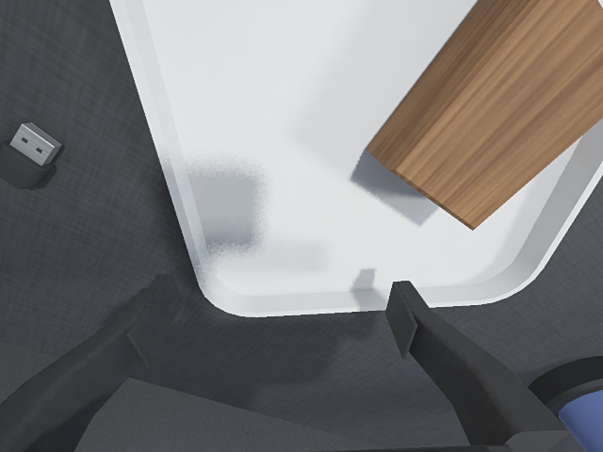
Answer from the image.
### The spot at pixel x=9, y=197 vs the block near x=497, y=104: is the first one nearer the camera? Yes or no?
No.

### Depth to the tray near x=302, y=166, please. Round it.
Roughly 5 inches.

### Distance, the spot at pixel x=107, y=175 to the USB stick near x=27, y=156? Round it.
Roughly 1 inch.

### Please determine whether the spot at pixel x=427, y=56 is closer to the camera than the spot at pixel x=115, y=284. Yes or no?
Yes.

